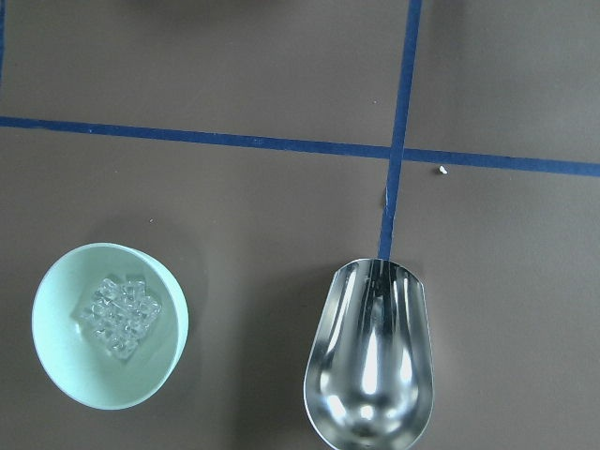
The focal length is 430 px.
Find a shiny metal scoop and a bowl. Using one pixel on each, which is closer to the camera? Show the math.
Shiny metal scoop: at (369, 370), depth: about 34.0 cm
Bowl: at (103, 382), depth: about 38.5 cm
Compare the depths: 34.0 < 38.5
Closer to the camera: shiny metal scoop
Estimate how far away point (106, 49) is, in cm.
41.2
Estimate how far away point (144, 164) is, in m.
0.405
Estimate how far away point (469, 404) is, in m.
0.353
